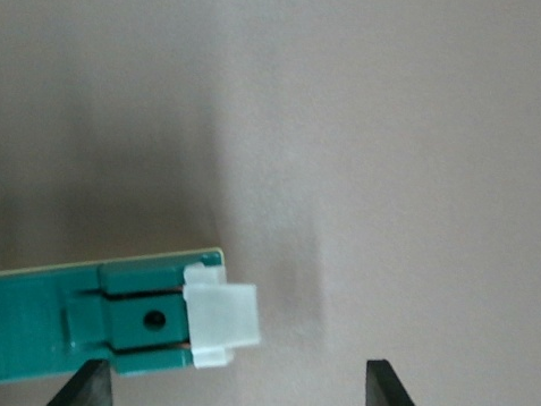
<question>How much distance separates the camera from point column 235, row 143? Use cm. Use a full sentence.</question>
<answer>In this image, the depth of point column 235, row 143 is roughly 22.2 centimetres.</answer>
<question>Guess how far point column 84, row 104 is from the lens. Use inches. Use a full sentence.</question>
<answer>Measured from the camera, point column 84, row 104 is 8.3 inches away.</answer>
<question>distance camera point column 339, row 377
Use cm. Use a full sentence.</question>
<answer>The distance from the camera to point column 339, row 377 is 23.0 centimetres.</answer>
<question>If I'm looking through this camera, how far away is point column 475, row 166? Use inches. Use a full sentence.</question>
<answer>Relative to the camera, point column 475, row 166 sits at a depth of 9.5 inches.</answer>
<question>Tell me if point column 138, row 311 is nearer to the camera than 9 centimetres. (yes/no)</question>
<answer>No</answer>
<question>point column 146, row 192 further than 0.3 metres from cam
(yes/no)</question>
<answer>No</answer>
